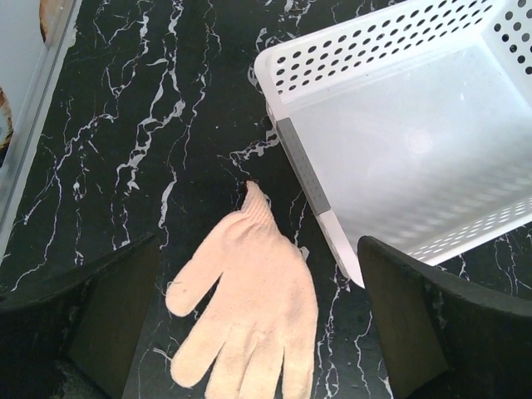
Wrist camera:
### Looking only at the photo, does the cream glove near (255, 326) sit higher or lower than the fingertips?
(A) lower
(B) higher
(A)

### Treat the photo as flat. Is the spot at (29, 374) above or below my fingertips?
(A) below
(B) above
(A)

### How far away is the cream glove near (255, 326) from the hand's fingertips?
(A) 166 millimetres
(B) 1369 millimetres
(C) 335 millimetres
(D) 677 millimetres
(A)

